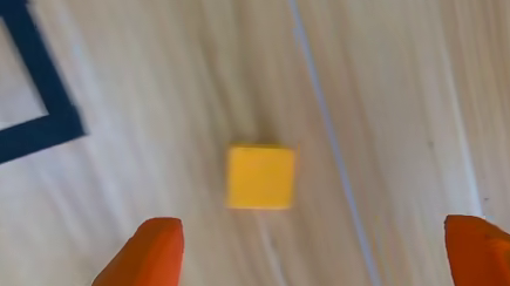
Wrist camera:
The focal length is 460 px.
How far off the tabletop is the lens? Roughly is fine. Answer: About 32 centimetres.
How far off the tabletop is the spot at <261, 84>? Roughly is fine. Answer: About 0 centimetres.
